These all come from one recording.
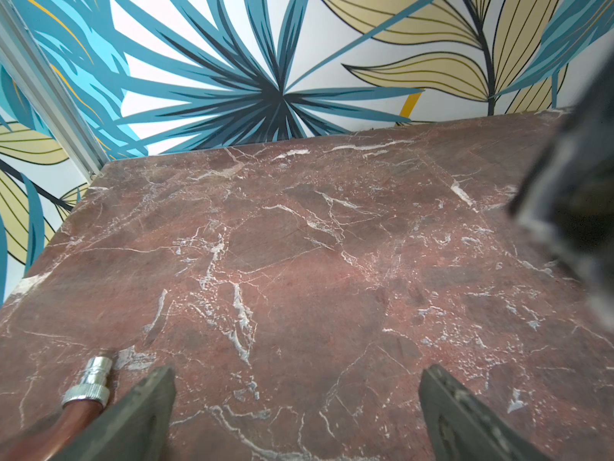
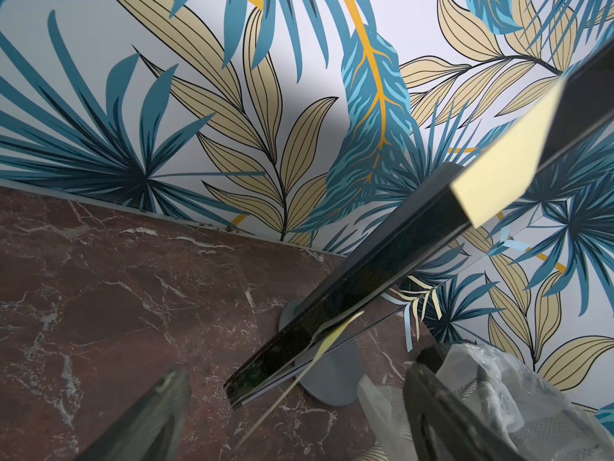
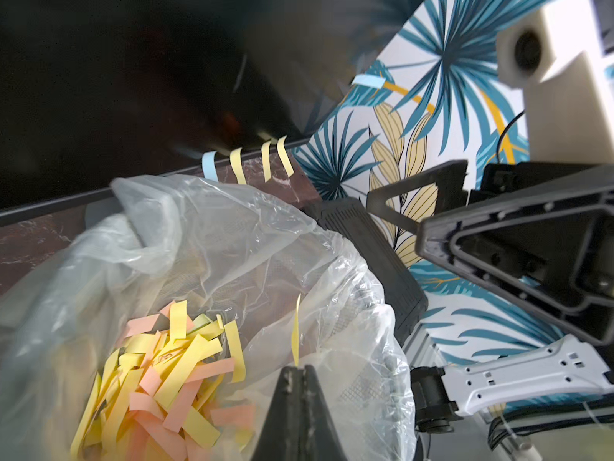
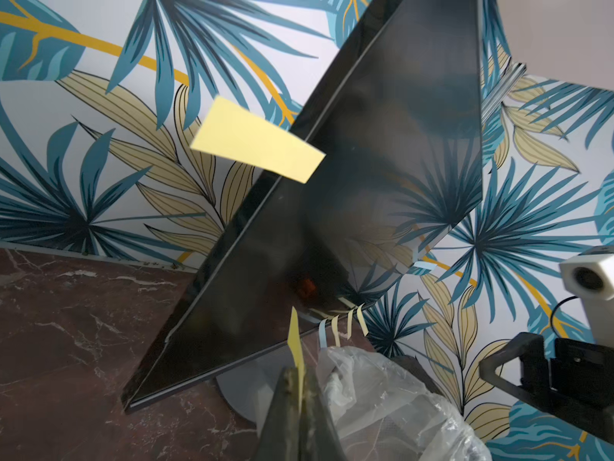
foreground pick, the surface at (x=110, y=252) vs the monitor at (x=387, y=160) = monitor at (x=387, y=160)
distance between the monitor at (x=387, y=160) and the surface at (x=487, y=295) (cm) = 79.0
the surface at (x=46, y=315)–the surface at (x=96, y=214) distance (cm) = 18.8
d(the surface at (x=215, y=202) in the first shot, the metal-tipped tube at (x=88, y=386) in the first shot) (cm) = 19.6
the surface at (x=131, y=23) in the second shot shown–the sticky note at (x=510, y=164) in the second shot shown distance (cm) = 44.3
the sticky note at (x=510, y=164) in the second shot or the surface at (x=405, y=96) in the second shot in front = sticky note at (x=510, y=164) in the second shot
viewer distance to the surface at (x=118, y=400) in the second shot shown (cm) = 27.2
